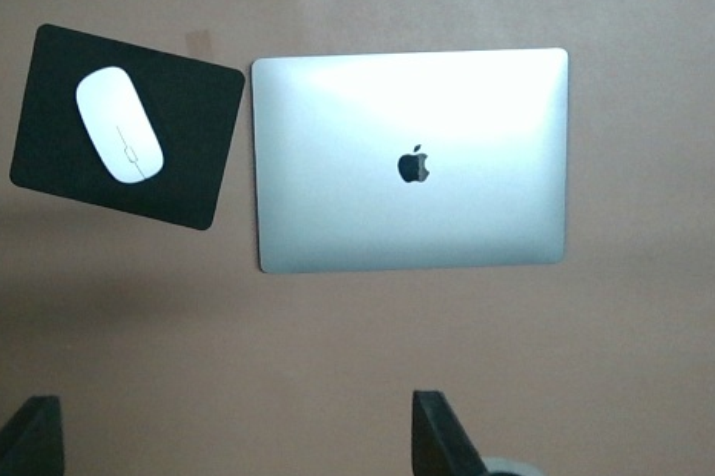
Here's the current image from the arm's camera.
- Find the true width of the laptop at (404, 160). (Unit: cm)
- Best guess: 20.9 cm.
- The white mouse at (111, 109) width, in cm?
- The white mouse at (111, 109): about 5.5 cm.
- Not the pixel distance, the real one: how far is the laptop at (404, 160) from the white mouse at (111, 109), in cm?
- The distance is about 28.5 cm.
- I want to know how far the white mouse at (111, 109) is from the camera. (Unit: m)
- The white mouse at (111, 109) sits about 0.560 m away.
